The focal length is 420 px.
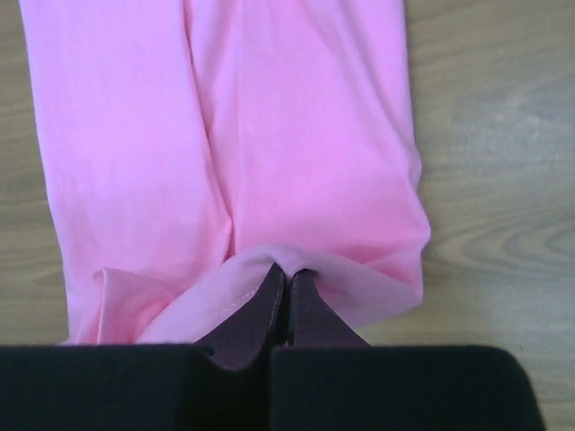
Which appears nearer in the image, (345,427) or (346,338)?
(345,427)

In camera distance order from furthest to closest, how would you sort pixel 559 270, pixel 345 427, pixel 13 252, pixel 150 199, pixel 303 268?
pixel 13 252 > pixel 150 199 > pixel 559 270 > pixel 303 268 > pixel 345 427

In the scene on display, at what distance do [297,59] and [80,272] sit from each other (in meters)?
0.19

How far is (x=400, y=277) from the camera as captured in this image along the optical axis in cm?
20.7

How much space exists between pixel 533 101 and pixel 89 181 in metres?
0.26

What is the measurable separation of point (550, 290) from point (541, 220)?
0.04 m

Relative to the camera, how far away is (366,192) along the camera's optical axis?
213 mm

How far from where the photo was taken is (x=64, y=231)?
0.900 feet

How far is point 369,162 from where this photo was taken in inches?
8.34

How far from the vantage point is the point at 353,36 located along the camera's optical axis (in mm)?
212

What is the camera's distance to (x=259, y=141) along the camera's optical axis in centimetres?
23.2

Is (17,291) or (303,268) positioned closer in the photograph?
(303,268)

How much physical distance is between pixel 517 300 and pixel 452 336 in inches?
1.46

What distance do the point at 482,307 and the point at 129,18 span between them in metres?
0.26

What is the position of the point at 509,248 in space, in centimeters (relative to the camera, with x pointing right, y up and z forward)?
(11.1, -1.6, 20.2)

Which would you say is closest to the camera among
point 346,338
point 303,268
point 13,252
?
point 346,338

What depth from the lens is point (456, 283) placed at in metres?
0.21

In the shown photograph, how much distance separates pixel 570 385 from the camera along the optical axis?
0.645 feet

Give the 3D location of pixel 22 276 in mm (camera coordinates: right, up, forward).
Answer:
(-182, -42, 292)

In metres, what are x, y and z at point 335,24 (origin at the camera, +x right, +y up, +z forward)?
(0.025, 0.098, 0.214)

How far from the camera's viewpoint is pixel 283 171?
228 millimetres

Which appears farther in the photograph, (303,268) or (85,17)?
(85,17)

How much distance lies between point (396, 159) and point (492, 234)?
6.2 centimetres
